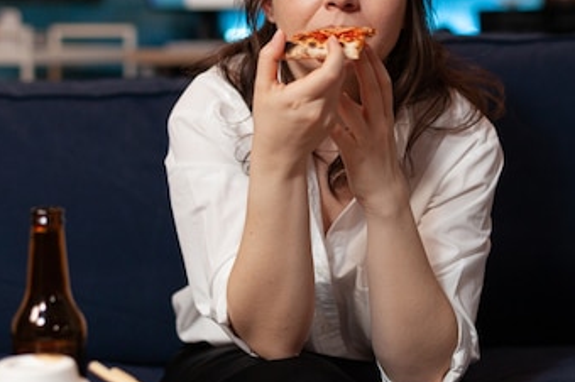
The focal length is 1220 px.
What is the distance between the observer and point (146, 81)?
2128 millimetres

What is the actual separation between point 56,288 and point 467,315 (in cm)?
69

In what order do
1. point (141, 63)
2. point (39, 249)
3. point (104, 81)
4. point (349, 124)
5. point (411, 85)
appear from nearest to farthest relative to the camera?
point (39, 249)
point (349, 124)
point (411, 85)
point (104, 81)
point (141, 63)

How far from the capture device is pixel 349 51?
146cm

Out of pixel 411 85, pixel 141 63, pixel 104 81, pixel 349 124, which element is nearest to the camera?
pixel 349 124

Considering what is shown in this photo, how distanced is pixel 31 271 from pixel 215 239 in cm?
52

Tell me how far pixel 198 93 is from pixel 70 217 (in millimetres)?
397

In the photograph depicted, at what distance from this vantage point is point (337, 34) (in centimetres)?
151

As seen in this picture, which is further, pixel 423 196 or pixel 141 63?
pixel 141 63

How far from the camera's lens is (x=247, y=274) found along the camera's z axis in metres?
1.53

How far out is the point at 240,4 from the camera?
76.3 inches

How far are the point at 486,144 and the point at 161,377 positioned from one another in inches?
23.8

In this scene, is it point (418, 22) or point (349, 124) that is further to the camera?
point (418, 22)

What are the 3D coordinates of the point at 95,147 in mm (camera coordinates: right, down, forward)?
(-322, -73, 2062)

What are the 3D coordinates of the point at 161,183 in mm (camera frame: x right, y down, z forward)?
(-210, -13, 2046)

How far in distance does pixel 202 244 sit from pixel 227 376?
0.22 metres

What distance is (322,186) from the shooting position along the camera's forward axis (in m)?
1.79

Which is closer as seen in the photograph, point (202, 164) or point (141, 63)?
point (202, 164)

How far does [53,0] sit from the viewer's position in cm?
602

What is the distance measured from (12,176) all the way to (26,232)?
98mm

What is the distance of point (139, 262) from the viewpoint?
203 centimetres

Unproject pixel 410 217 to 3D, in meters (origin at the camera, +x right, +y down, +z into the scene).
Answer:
(0.16, 0.03, 1.55)

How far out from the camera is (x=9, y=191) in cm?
205
